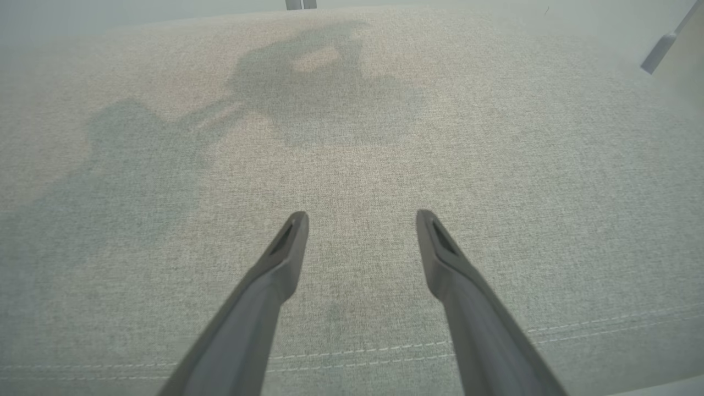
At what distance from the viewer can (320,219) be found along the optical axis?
0.579ft

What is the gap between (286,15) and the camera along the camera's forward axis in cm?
36.8

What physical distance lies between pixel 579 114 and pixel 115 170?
378mm

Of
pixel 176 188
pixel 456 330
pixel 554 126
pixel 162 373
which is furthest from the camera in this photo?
pixel 554 126

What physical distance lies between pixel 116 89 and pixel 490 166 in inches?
13.64

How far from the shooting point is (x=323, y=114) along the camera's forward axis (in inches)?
8.86

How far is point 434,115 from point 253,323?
210 mm

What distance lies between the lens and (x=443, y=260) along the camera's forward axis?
81 millimetres

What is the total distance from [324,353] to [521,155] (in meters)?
0.192

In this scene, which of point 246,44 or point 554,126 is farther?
point 246,44

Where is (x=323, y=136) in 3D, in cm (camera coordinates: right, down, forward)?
(-2.2, -4.7, 21.1)

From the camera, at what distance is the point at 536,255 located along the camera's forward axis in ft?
0.546

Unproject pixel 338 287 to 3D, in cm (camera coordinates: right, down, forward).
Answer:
(-0.7, 5.3, 15.9)

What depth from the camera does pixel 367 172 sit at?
19.4 centimetres

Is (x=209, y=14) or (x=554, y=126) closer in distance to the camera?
(x=554, y=126)

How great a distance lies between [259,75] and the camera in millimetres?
260

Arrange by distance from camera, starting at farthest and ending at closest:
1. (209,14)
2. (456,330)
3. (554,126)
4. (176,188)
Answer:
(209,14), (554,126), (176,188), (456,330)

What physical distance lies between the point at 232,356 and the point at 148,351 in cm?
13.7

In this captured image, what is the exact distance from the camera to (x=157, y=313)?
154mm

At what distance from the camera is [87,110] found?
23.7cm

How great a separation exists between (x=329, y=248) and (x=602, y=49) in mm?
402

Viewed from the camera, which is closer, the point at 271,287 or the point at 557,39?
the point at 271,287

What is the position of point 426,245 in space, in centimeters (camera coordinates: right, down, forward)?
(2.6, 1.7, 9.2)
